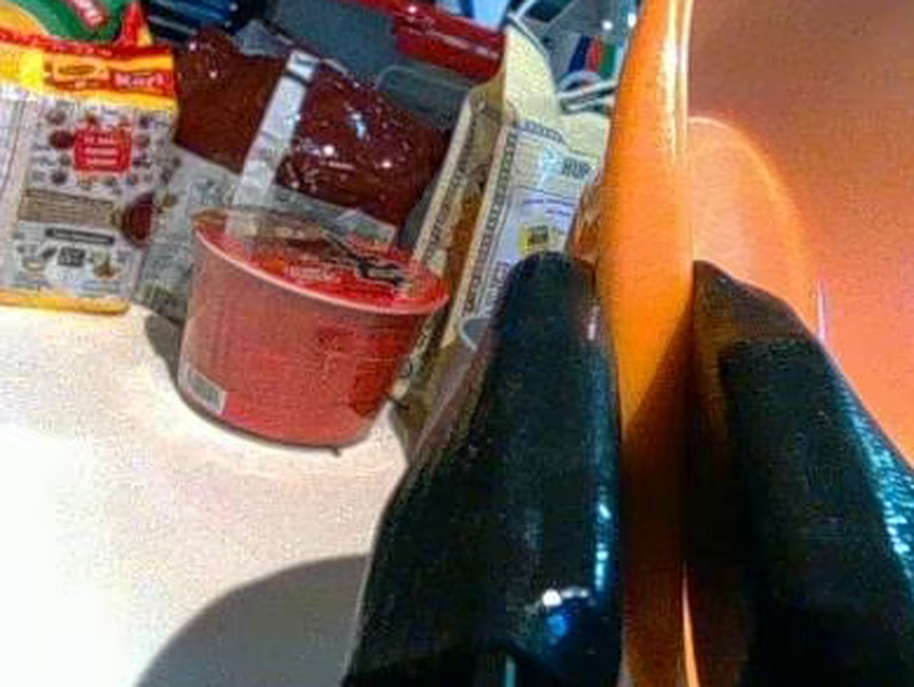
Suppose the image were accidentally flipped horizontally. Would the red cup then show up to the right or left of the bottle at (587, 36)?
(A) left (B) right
B
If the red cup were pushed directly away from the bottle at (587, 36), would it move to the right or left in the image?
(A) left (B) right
A
